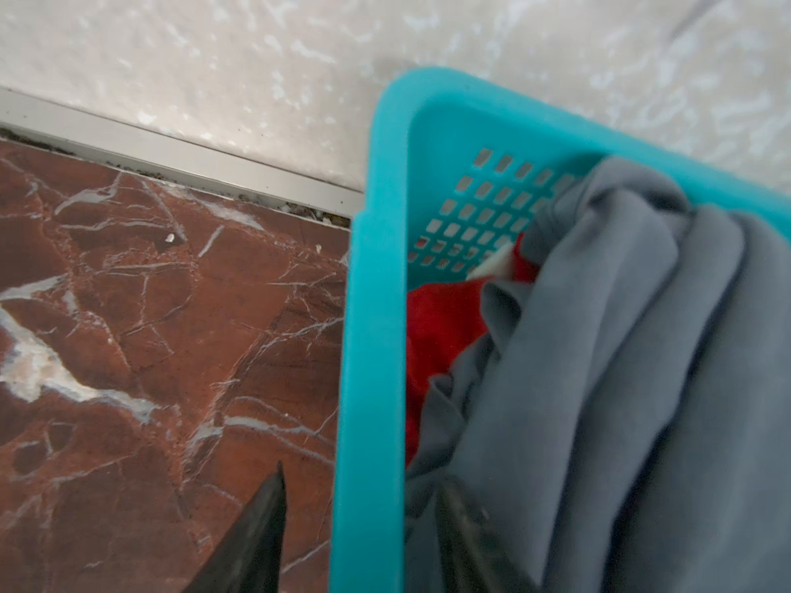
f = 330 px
**Question:** Would a person facing the camera need to reach to their left to get the grey cloth at (634, 421)?
**Answer:** Yes

**Question:** Which side of the image is free of the grey cloth at (634, 421), left or right?
**Answer:** Left

